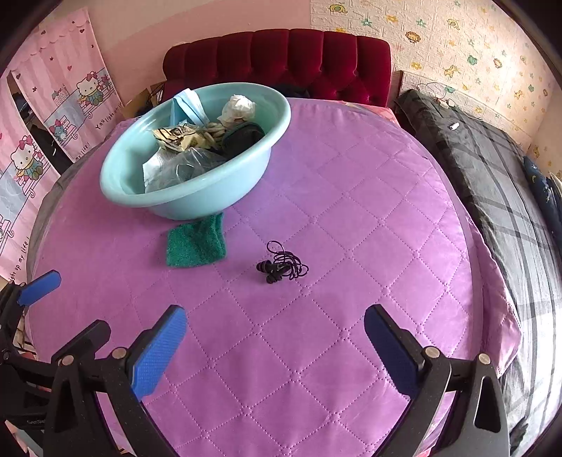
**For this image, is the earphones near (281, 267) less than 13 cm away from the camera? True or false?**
false

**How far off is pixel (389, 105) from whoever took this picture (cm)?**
around 101.1 cm

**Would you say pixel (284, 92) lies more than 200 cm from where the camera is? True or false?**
false

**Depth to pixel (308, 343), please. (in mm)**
around 187 mm

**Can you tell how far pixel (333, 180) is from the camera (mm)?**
around 278 mm

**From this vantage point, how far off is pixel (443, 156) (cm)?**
around 64.6 cm

